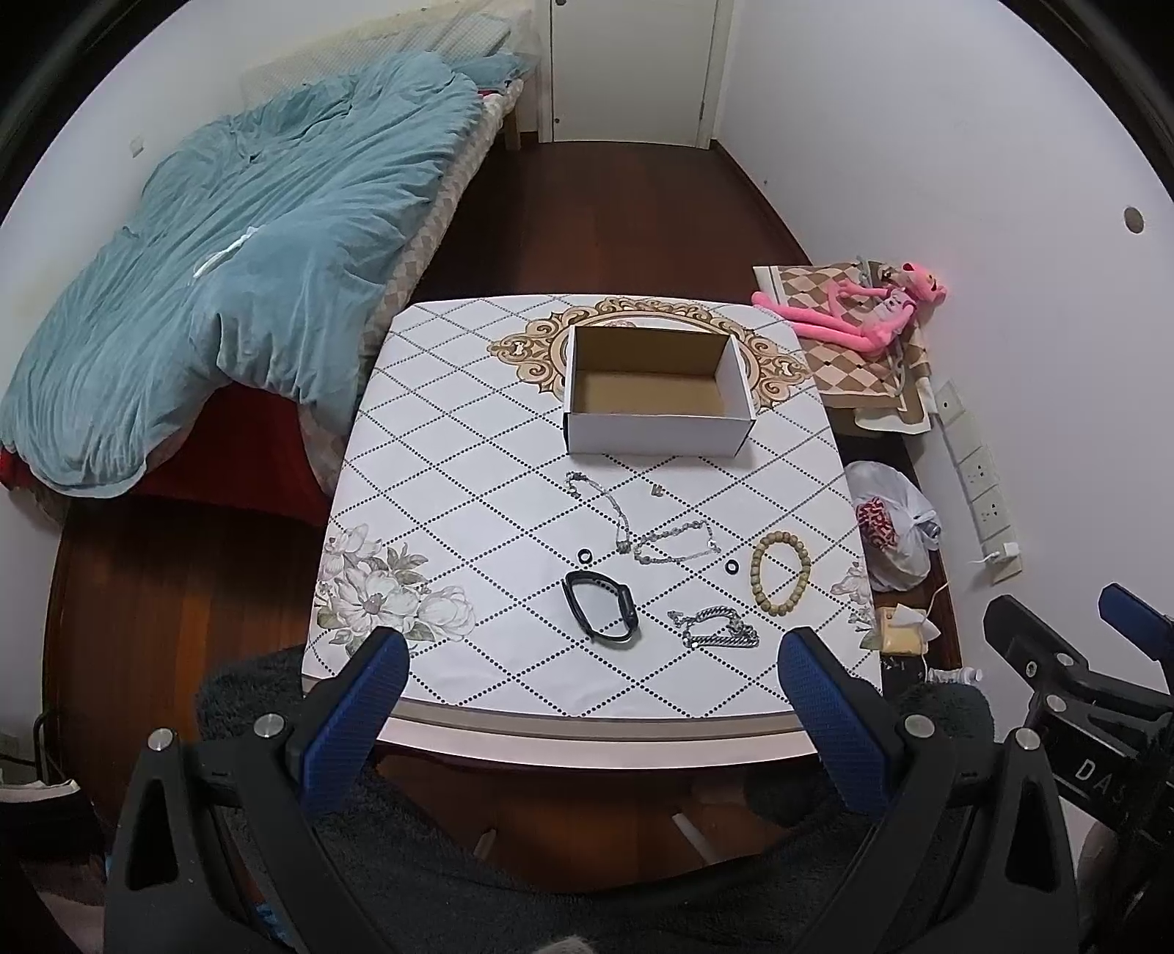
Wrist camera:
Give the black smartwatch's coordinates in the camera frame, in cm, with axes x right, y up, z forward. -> -0.9, -7.2, 40.4
